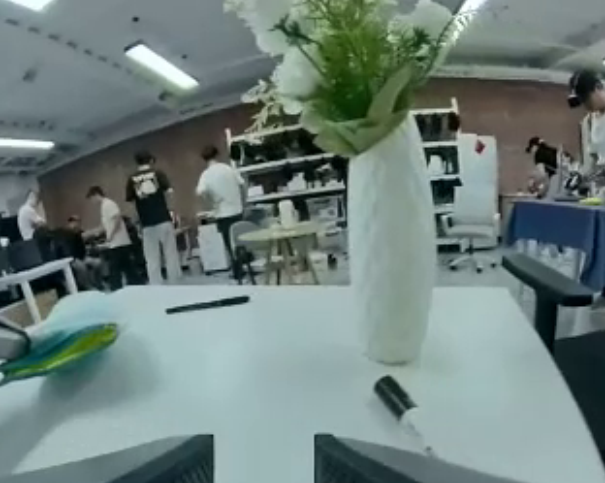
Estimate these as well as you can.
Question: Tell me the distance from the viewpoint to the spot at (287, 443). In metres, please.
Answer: 0.16

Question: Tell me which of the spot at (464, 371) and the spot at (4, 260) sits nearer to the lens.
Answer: spot at (464, 371)

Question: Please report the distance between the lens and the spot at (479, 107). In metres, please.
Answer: 3.88

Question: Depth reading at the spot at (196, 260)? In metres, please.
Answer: 4.56

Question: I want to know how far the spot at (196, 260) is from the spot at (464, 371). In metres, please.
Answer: 4.72

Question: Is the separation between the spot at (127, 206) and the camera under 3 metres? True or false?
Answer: false

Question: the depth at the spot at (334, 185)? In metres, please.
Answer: 3.86

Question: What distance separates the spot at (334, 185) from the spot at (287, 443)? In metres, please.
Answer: 3.82

